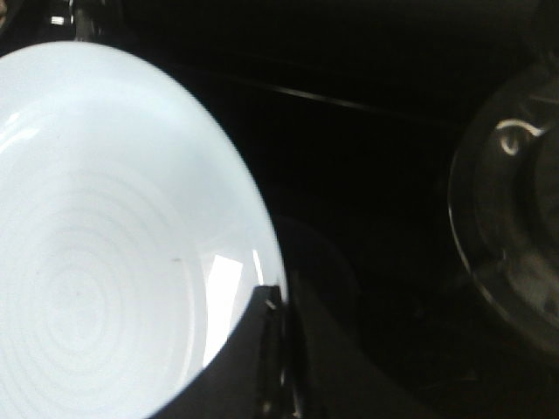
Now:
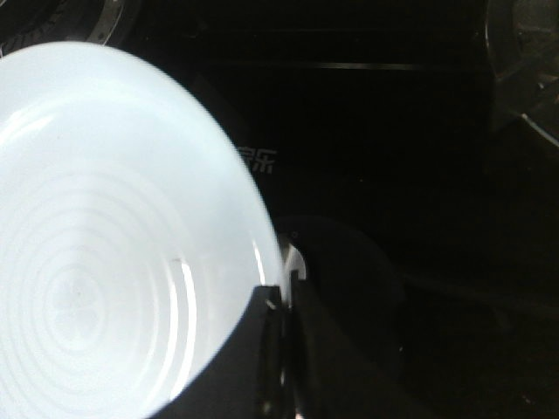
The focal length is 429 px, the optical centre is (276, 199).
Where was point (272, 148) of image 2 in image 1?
hidden
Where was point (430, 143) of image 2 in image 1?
[386, 282]
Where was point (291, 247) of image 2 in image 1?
hidden
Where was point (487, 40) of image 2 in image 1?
[450, 192]
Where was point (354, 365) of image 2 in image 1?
on the gripper
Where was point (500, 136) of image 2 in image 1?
[450, 290]
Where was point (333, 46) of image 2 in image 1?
[305, 159]
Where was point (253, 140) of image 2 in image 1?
hidden
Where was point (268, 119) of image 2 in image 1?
hidden
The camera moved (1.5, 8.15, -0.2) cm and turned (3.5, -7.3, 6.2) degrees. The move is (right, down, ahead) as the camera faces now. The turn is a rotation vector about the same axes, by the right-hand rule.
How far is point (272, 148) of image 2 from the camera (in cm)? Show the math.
Match in image 1: hidden, so can't triangulate
Estimated depth ≈ 26.3 cm
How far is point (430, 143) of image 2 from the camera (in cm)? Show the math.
Match in image 1: (386, 282)
Lens distortion: small
Without the rotation = (386, 282) rotated by (-3.5, 7.3, -6.2) degrees = (459, 298)
Shift in y = 298 - 143 = 155 px
Pixels from centre = 298 - 199 = 99 px
Depth = (focal length · move down - pixels from centre · move ahead) / shift = (429 · 8.15 - 99 · (-0.2)) / 155 = (3496.35 - (-19.8)) / 155 = 3516.15 / 155 = 22.7 cm
